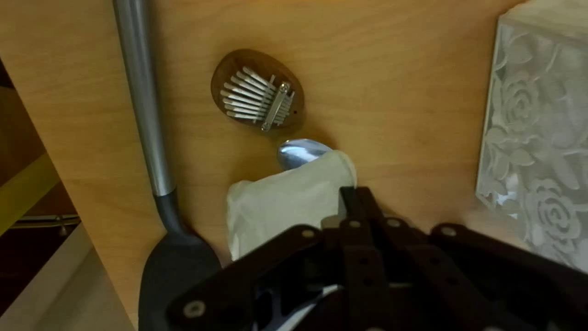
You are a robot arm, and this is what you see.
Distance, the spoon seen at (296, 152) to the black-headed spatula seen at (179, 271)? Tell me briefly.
0.184 m

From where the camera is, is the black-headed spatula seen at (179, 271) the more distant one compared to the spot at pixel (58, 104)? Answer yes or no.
Yes

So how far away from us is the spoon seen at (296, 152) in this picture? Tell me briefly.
Maybe 0.263 m.

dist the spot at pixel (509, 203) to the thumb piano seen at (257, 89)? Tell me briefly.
approx 0.210 m

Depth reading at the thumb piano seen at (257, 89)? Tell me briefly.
Its depth is about 0.238 m.

